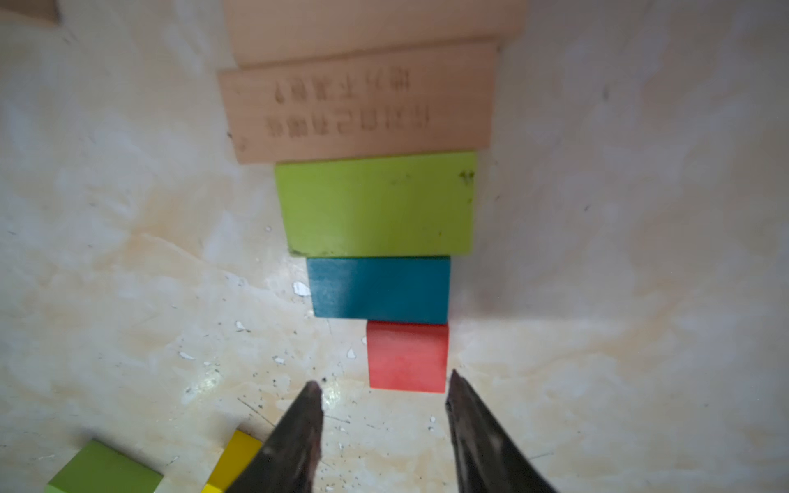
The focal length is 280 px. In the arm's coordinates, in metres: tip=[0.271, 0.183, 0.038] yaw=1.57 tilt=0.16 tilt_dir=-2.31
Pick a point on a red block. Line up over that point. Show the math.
Red block: pixel (408, 356)
Spot straight below the gripper: (391, 365)
Gap right in the image ~ 0.006 m
Gap up in the image ~ 0.005 m
Image right, in the arm's axes = (cos(yaw), sin(yaw)) = (cos(1.57), sin(1.57)) = (0.001, 1.000)
Image up, in the arm's axes = (-sin(yaw), cos(yaw)) = (-1.000, 0.001)
Move = gap right * image right + gap up * image up = 0.006 * (0.001, 1.000) + 0.005 * (-1.000, 0.001) = (-0.005, 0.006) m
Goal = tip + move = (0.271, 0.183) + (-0.005, 0.006) = (0.266, 0.189) m
Length of the move = sqrt((-0.005)**2 + 0.006**2) = 0.008 m
Already lined up (within 0.02 m)? 0.008 < 0.02, so yes
